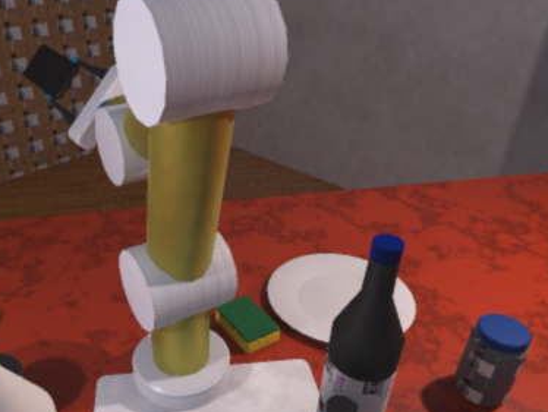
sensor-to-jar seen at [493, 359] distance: 26 inches
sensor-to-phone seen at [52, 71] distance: 34 inches
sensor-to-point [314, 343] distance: 31 inches
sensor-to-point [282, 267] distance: 37 inches
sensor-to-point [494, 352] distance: 26 inches
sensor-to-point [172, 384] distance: 25 inches
